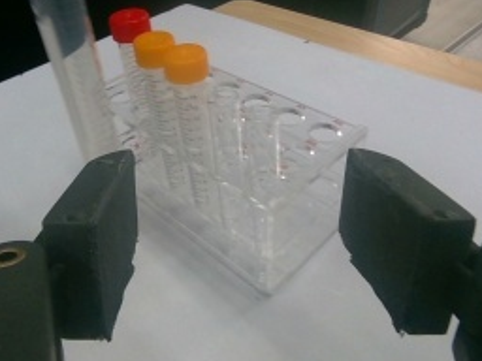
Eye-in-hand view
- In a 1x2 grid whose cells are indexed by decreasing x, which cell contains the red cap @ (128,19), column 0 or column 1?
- column 1
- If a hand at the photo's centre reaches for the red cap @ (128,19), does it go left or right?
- left
